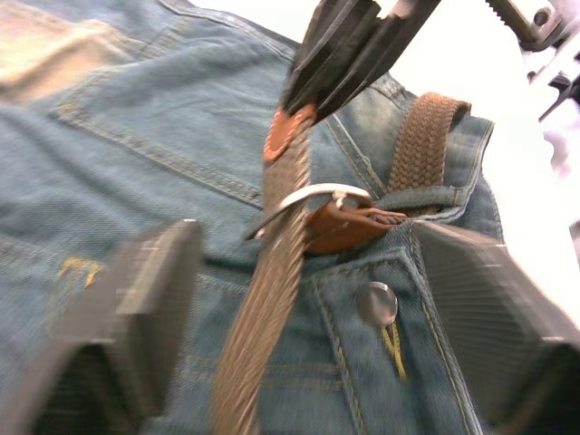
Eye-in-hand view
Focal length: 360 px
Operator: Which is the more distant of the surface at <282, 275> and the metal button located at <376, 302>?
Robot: the metal button located at <376, 302>
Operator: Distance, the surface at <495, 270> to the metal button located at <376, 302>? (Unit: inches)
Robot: 3.4 in
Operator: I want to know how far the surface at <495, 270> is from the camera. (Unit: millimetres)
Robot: 69 mm
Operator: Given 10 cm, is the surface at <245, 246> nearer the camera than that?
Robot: no
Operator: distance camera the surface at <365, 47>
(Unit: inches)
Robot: 5.0 in
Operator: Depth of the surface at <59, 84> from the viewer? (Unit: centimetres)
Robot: 23.3 cm
